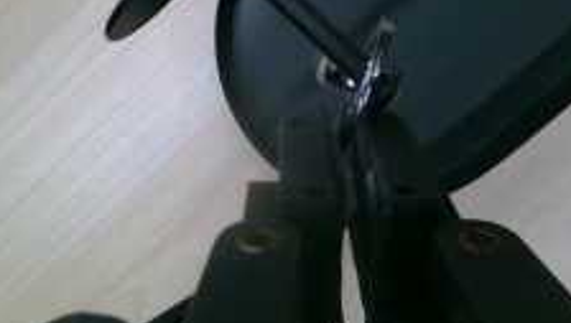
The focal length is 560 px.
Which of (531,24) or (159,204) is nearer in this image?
(531,24)

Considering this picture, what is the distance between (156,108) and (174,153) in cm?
2.5

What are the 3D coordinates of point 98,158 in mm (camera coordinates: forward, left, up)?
(287, 97, 2)

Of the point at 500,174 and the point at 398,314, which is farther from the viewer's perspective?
the point at 500,174

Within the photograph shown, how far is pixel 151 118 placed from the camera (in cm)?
28.1

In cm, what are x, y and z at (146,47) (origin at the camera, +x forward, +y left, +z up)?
(27.4, 7.0, 5.8)

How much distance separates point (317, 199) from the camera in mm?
82

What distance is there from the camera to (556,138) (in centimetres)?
27.4

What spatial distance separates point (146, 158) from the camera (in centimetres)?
28.5

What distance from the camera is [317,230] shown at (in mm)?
82

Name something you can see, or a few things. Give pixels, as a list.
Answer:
- small metal key ring (370, 72)

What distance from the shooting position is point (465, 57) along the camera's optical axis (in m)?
0.268

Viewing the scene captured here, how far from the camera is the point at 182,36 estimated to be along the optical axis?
272 millimetres

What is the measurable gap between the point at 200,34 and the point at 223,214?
9.3cm

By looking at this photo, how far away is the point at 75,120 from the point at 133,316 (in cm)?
11.0

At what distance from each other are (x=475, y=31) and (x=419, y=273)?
21.3 cm

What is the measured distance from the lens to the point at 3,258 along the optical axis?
0.302m

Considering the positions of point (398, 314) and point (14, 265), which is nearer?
point (398, 314)
